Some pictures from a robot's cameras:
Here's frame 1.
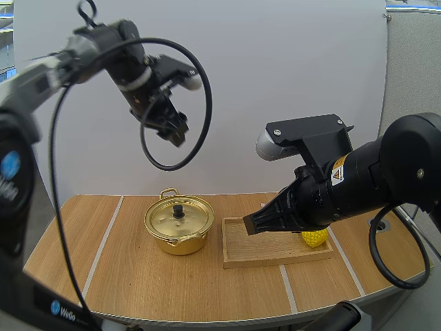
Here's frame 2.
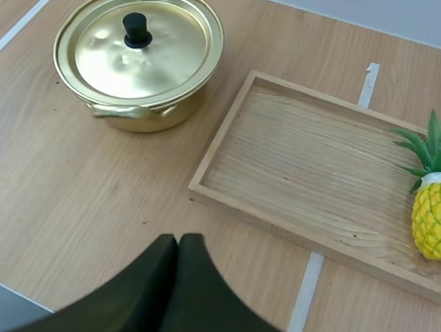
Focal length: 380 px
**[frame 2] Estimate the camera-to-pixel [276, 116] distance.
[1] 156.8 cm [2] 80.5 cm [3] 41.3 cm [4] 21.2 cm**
3

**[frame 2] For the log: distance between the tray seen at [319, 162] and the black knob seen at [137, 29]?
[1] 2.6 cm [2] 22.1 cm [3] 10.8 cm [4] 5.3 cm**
2

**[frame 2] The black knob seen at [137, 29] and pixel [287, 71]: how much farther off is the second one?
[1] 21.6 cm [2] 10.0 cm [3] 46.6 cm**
2

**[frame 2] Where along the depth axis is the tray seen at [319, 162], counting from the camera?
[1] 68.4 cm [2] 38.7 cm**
2

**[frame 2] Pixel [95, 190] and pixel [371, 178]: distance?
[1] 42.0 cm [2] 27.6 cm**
2

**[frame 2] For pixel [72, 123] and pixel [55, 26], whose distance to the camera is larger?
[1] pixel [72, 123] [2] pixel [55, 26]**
2

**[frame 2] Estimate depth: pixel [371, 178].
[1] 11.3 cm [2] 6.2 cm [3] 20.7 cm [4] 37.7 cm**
4

